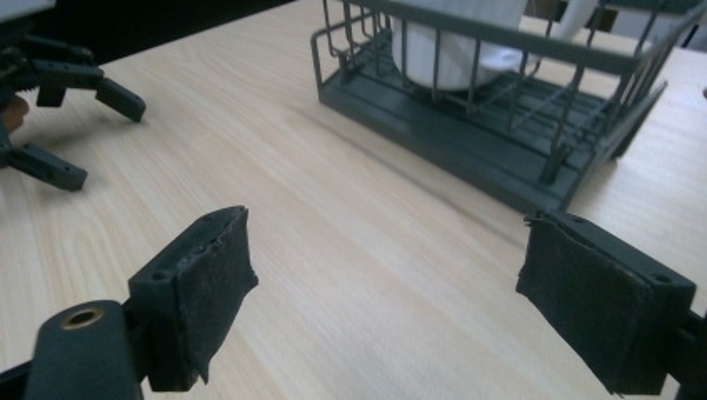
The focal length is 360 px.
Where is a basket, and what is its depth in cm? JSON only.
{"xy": [521, 134], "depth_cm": 24.1}
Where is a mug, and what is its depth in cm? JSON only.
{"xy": [492, 62], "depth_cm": 21.8}
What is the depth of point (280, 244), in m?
0.221
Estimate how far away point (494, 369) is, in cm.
16.2
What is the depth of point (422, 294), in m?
0.191
